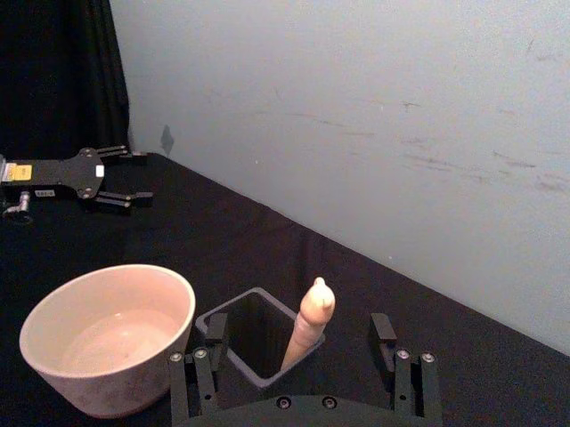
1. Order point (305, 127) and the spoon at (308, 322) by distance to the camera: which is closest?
It's the spoon at (308, 322).
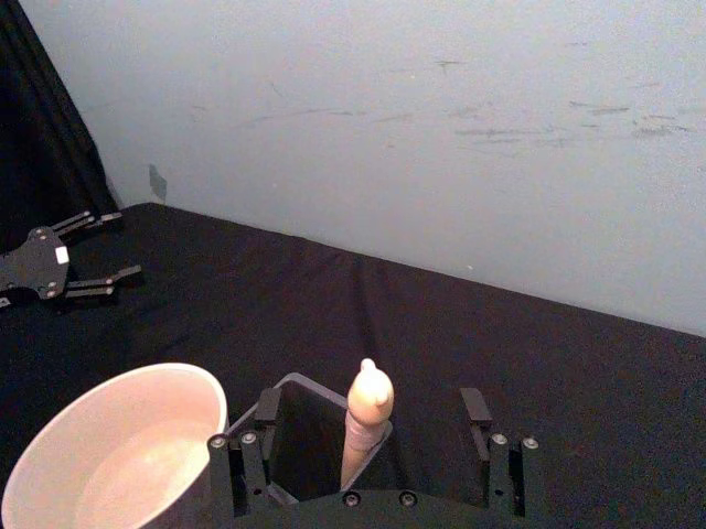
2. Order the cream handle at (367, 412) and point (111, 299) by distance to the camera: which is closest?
It's the cream handle at (367, 412).
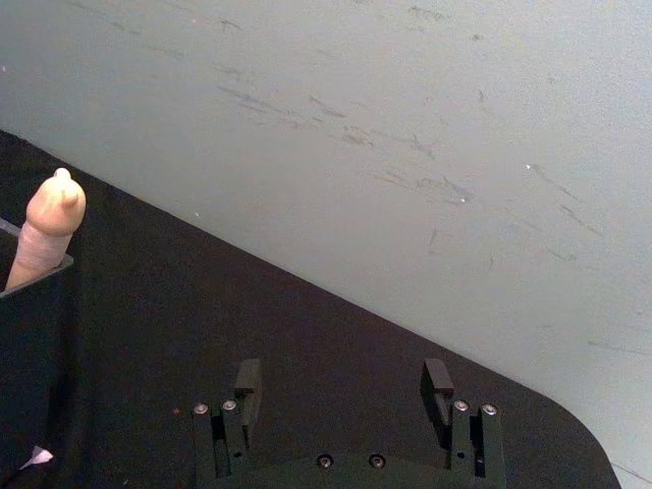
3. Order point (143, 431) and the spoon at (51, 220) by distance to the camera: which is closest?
It's the spoon at (51, 220).
